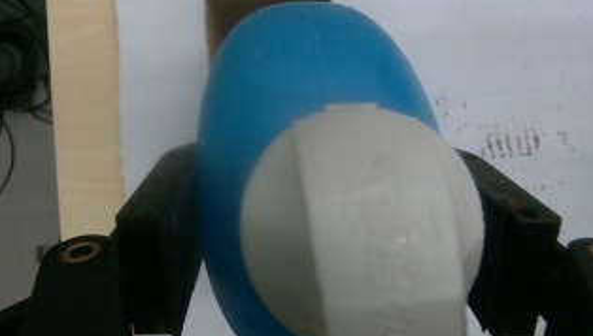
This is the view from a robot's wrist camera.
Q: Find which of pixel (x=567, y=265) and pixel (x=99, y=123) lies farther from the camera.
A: Pixel (x=99, y=123) is the farther one.
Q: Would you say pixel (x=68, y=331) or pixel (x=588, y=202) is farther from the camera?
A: Pixel (x=588, y=202), it's more distant.
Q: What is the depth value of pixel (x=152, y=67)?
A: 46.2 cm from the camera.
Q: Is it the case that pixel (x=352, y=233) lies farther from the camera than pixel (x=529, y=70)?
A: nope
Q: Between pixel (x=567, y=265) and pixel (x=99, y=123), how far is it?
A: About 48.7 cm apart.
